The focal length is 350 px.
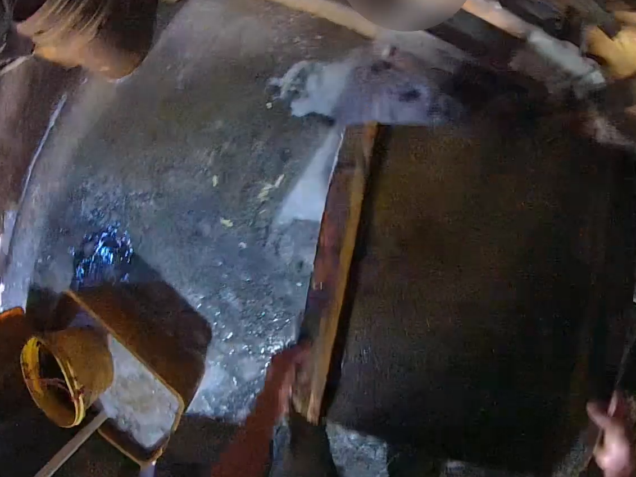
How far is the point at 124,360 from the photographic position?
0.899 m

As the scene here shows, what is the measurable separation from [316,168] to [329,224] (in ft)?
1.813

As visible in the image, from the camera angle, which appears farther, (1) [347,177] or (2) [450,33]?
(2) [450,33]

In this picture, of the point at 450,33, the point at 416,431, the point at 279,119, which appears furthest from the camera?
the point at 279,119

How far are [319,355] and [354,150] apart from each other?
33.6 centimetres

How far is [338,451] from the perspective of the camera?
40.35 inches

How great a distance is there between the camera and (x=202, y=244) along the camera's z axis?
112.4 centimetres

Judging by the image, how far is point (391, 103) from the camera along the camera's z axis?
1.044 meters

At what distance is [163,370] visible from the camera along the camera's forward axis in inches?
43.04

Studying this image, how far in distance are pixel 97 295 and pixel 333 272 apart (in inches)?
42.88

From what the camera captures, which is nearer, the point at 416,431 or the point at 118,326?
the point at 416,431

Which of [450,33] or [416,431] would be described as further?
[450,33]

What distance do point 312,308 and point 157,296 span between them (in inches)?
31.82

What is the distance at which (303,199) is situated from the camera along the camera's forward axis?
3.609ft

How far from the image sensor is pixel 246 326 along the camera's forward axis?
112.2cm

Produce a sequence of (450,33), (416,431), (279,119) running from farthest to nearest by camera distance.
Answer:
(279,119) → (450,33) → (416,431)

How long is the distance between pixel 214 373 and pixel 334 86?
41.57 inches

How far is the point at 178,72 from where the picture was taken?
3.640 feet

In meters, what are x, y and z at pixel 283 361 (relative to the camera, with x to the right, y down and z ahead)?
(-0.062, 0.204, 0.553)

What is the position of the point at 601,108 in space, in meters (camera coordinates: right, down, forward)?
(0.677, -0.319, 0.588)

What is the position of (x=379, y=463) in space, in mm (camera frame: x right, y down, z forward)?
(208, 878, 1130)

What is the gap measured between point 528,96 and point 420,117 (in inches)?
16.24

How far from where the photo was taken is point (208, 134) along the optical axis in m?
1.117
